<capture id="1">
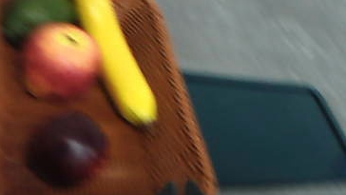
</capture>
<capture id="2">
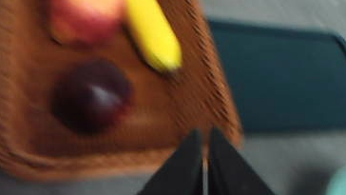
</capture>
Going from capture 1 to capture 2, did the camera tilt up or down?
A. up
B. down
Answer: B.
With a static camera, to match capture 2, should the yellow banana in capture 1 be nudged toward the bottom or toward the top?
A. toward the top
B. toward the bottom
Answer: A.
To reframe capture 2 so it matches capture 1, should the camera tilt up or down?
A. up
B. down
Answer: A.
